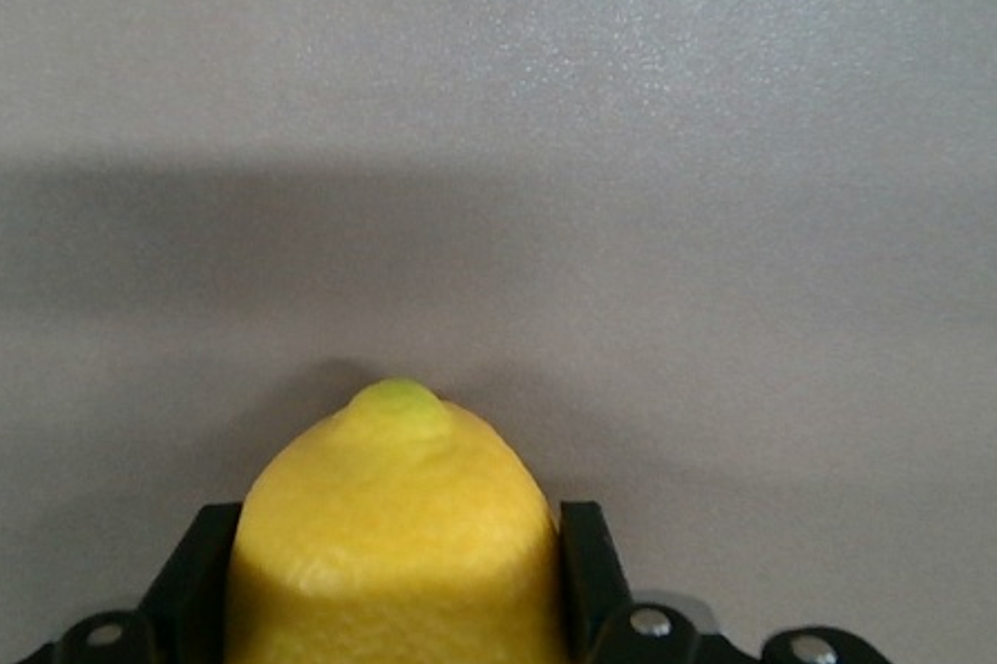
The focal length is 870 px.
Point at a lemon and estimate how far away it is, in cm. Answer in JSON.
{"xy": [394, 598], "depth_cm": 12.0}
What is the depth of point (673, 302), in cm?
17.2
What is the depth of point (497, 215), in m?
0.169
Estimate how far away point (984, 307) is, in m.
0.173
